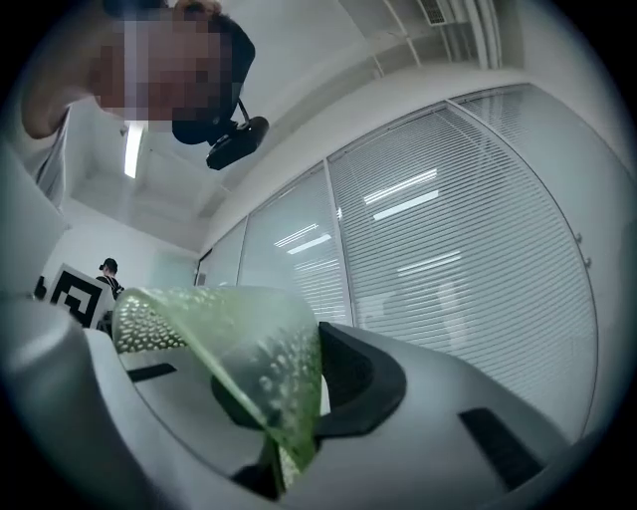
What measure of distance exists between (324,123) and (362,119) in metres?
0.578

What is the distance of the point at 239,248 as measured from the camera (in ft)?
5.111

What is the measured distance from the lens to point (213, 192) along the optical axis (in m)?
2.439

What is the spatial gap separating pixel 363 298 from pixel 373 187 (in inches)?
23.99

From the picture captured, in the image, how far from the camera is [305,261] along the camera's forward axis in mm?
916

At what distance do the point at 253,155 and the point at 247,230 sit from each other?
149.2 centimetres

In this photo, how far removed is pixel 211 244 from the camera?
7.625ft

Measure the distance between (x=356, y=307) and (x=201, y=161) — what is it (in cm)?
310.7

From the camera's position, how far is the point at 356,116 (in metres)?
1.128

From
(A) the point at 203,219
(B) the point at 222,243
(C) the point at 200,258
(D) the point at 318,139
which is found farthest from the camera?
(A) the point at 203,219

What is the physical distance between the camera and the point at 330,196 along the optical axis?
95.8 cm

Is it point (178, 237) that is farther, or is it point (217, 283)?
point (178, 237)

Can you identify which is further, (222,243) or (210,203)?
(210,203)

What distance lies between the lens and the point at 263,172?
6.333 ft

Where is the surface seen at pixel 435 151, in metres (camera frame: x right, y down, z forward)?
(0.653, -0.563, 0.622)

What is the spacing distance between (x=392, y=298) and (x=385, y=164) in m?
0.764

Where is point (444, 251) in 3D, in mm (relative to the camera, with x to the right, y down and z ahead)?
(502, -3, 498)

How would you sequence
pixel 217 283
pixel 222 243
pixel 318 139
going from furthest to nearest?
1. pixel 222 243
2. pixel 217 283
3. pixel 318 139

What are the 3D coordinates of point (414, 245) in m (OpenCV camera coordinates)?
(0.410, -0.029, 0.580)

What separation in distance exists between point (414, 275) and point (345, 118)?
1613 millimetres

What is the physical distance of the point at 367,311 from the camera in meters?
0.609

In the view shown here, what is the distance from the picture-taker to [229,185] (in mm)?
2580

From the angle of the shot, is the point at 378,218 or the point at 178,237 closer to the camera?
the point at 378,218
